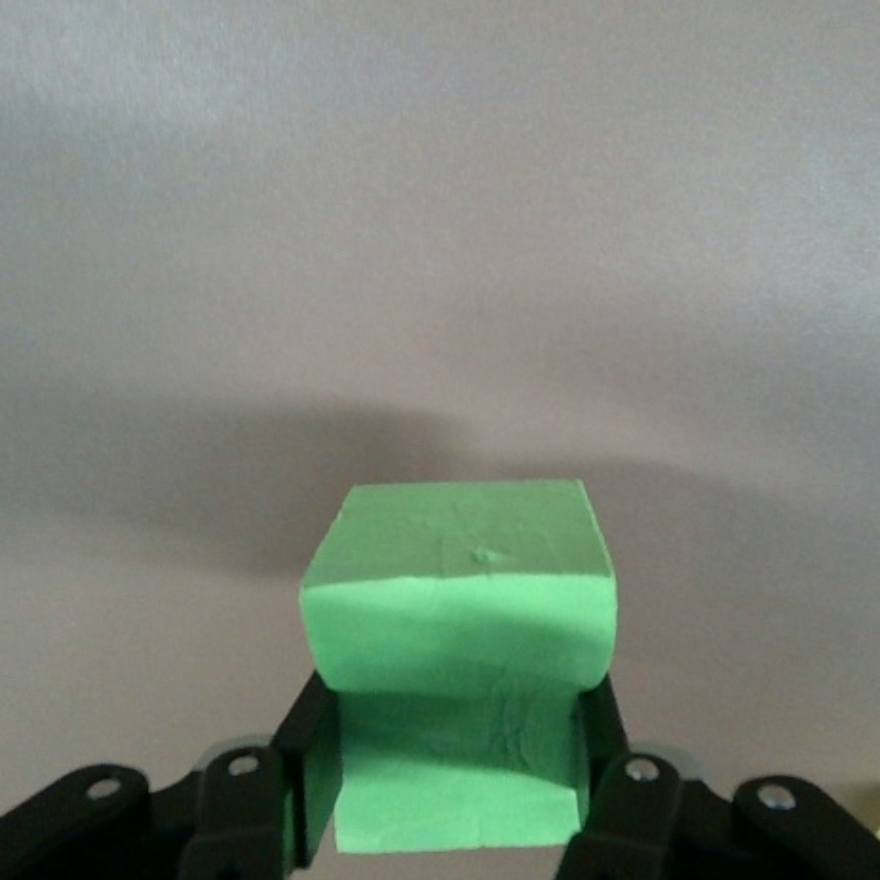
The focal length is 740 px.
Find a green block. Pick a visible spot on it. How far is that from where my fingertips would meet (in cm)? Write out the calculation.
Where the fingertips would meet: pixel (461, 727), depth ≈ 16.4 cm
Green block: pixel (457, 601), depth ≈ 13.2 cm
Forward = object depth − fingertip depth = 13.2 − 16.4 = -3.2 cm
Right of the fingertips ≈ 0.1 cm
Down from the fingertips ≈ -3.5 cm
Distance = √(forward² + right² + down²) = √((-3.2)² + 0.1² + (-3.5)²) = 4.7 cm
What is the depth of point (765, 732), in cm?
30.3
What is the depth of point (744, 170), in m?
0.233
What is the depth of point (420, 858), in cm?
31.6
